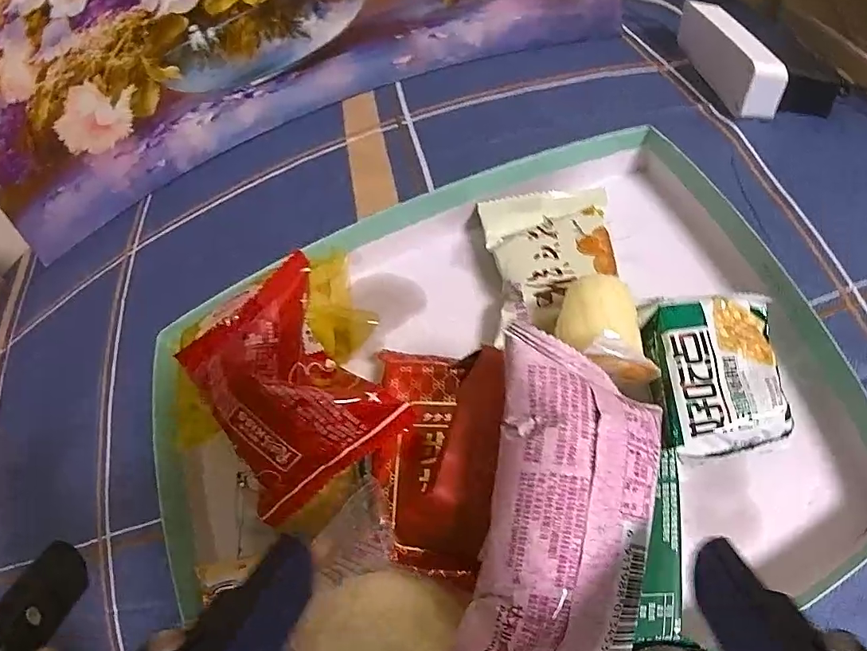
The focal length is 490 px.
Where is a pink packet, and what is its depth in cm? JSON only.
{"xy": [570, 492], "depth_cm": 12.0}
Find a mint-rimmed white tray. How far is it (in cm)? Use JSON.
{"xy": [650, 135], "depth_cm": 22.7}
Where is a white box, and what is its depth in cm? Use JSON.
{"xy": [729, 53], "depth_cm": 24.4}
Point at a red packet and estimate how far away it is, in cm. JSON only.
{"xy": [287, 396], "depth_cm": 14.8}
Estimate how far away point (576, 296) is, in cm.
17.9
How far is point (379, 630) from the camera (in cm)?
12.0
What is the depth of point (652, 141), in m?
0.228
